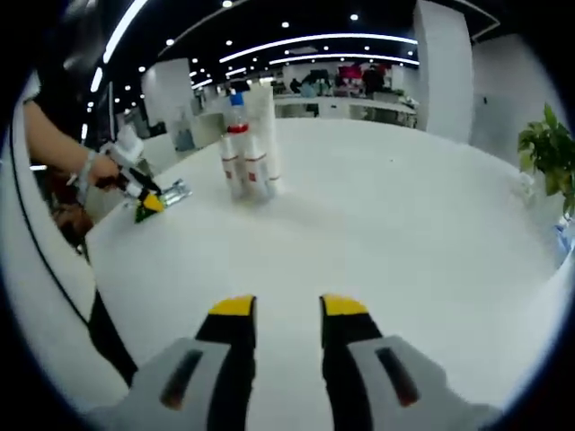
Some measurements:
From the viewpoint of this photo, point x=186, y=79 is 307 centimetres away.
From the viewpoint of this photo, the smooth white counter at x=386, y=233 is 23 centimetres away.
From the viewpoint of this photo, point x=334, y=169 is 40 centimetres away.
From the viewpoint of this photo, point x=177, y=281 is 20 centimetres away.
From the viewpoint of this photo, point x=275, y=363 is 12 centimetres away.
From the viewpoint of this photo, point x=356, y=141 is 57 centimetres away.
